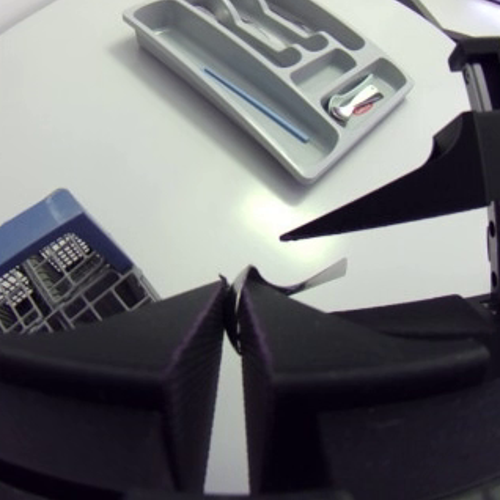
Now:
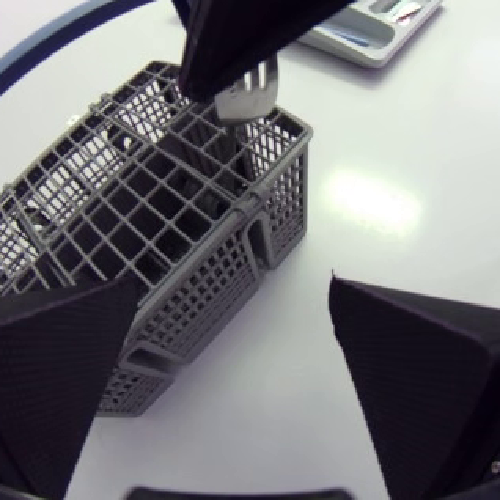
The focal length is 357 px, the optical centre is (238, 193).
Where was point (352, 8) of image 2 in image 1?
[301, 92]
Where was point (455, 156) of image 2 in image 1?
[356, 298]
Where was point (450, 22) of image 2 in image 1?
[407, 118]
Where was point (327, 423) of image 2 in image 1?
out of view
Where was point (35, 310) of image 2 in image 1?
on the gripper
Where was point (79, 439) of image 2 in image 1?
on the gripper
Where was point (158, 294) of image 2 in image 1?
hidden
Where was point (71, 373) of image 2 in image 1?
on the gripper
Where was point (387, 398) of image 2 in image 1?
on the gripper
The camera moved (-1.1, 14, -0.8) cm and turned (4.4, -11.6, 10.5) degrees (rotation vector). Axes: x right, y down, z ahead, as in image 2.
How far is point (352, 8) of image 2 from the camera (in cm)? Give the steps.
Same point in image 1: (301, 92)
Lens distortion: too large to triangulate
Depth ≈ 41.3 cm
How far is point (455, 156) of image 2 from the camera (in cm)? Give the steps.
Same point in image 1: (356, 298)
Lens distortion: too large to triangulate
Depth ≈ 31.0 cm
